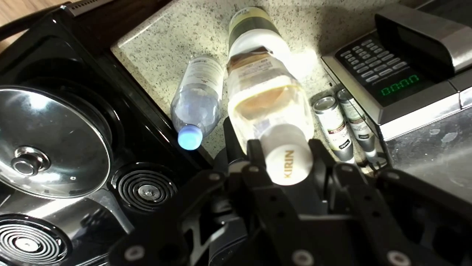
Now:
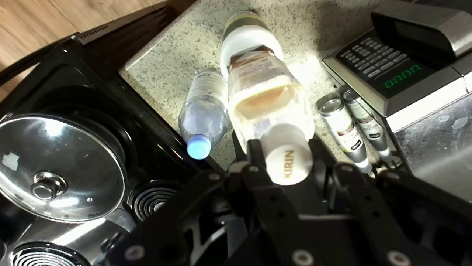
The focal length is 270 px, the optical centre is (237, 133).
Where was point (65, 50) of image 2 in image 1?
[54, 20]
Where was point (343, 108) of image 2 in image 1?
[336, 107]
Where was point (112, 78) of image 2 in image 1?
[103, 55]
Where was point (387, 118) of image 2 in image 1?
[380, 126]
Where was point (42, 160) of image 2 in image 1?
[25, 134]
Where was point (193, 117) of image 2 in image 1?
[187, 105]
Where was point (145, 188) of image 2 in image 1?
[130, 169]
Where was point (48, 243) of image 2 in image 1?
[26, 216]
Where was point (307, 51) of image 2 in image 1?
[307, 46]
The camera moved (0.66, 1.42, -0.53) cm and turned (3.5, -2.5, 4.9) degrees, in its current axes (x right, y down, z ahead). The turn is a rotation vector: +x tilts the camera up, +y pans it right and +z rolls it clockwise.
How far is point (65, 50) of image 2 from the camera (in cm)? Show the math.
In image 1: (54, 20)
Lens distortion: small
Without the rotation = (54, 20) rotated by (-3.5, 2.5, -4.9) degrees = (67, 56)
Disparity in y = 56 - 50 = 6 px, too small to triangulate
Estimated depth ≈ 49.2 cm
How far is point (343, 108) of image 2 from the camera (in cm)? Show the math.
In image 1: (336, 107)
Lens distortion: small
Without the rotation = (336, 107) rotated by (-3.5, 2.5, -4.9) degrees = (347, 114)
Disparity in y = 114 - 108 = 6 px, too small to triangulate
Estimated depth ≈ 57.8 cm
